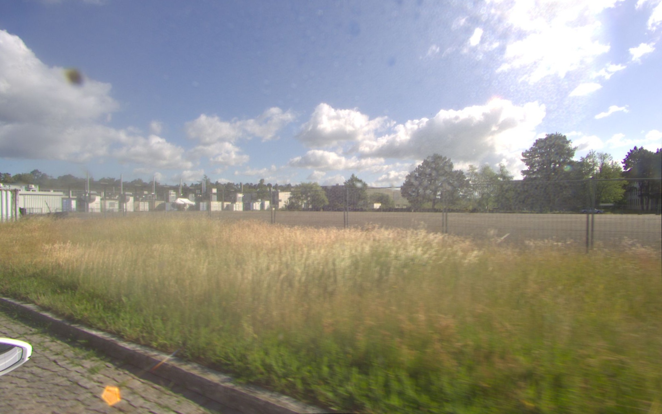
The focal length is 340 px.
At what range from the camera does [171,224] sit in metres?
10.9

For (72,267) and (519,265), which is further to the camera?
(72,267)

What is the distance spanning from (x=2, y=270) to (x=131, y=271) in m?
3.13

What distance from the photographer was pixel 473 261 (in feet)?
20.3

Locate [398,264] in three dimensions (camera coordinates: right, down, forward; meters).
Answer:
(1.13, 0.82, 5.70)

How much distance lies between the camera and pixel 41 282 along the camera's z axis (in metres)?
5.90

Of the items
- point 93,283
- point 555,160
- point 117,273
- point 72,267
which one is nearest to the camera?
point 93,283

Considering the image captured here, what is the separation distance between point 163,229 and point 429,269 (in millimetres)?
8323

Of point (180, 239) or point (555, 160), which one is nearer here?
point (180, 239)

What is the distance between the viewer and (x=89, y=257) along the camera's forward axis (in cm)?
631

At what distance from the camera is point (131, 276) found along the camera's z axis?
5630 mm

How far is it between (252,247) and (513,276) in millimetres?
5064

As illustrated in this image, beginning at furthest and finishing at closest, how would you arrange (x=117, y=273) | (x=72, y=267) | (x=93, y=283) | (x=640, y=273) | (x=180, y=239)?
(x=180, y=239) > (x=72, y=267) > (x=117, y=273) > (x=93, y=283) > (x=640, y=273)

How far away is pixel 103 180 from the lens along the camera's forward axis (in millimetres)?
79913

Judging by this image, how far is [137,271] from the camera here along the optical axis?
609cm

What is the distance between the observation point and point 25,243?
9548 mm

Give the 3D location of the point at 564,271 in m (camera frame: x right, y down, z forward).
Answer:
(3.76, 0.90, 5.46)

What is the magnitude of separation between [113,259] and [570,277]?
8.23 metres

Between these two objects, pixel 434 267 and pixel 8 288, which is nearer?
pixel 434 267

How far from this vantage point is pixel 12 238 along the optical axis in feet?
34.2

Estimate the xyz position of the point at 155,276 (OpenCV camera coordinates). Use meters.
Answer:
(-2.85, 0.98, 5.47)

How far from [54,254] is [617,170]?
10213 cm

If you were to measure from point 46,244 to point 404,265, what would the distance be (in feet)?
30.0
